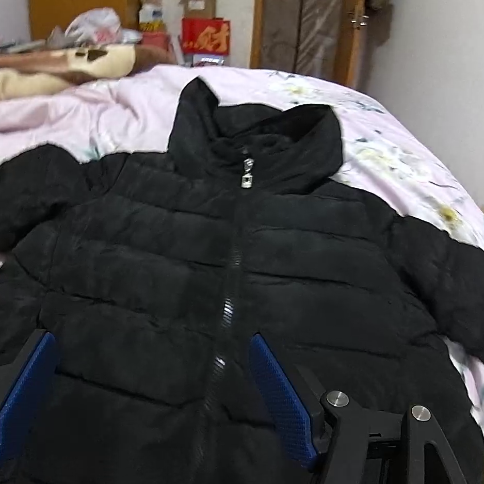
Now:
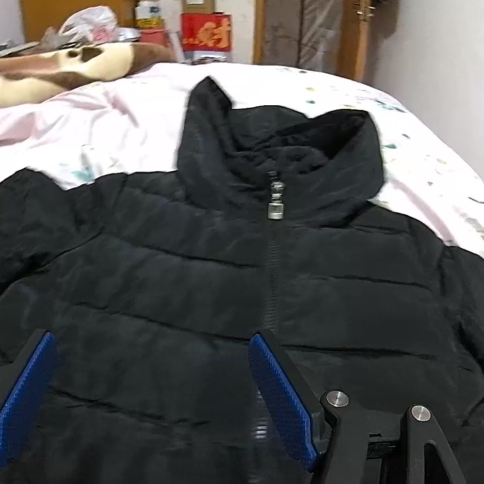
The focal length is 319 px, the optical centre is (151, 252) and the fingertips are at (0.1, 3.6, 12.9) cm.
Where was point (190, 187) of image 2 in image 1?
[178, 162]
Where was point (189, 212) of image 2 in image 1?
[177, 179]
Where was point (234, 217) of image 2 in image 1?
[212, 184]
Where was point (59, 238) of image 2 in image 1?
[74, 193]
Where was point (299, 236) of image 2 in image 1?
[264, 199]
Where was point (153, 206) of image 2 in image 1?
[148, 174]
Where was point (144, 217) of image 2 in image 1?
[141, 182]
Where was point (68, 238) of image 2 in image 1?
[82, 194]
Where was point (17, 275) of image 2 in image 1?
[41, 219]
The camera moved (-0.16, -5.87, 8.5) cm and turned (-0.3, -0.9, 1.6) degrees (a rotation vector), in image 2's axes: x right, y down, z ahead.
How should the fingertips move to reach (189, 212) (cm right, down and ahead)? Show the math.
Match in image 1: (177, 179)
Lens distortion: small
Without the rotation = (177, 179) rotated by (0.3, 0.9, -1.6) degrees = (180, 176)
Disparity in y = 176 - 212 = -36 px
Pixels from centre = 176 - 252 = -76 px
Depth = (focal length * move down - pixels from centre * move ahead) / disparity = (319 * (-5.87) - (-76) * 8.5) / (-36) = (-1872.53 - (-646)) / (-36) = -1226.53 / (-36) = 34.1 cm
Right of the camera ≈ 4.1 cm
Down from the camera ≈ -4.4 cm
From the fingertips = (right, down, depth) - fingertips = (4.1, -4.4, 34.1) - (0.1, 3.6, 12.9) = (4.0, -8.0, 21.2) cm
Would closing now pinch that exact spot? no
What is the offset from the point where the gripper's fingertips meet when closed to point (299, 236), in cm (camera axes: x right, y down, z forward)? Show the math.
Match in image 1: (264, 199)
Lens distortion: too large to triangulate
Depth by eye ≈ 30.3 cm
Right of the camera ≈ 15.3 cm
Down from the camera ≈ -1.7 cm
From the fingertips = (right, down, depth) - fingertips = (15.3, -1.7, 30.3) - (0.1, 3.6, 12.9) = (15.2, -5.3, 17.4) cm
Would closing now pinch that exact spot? no
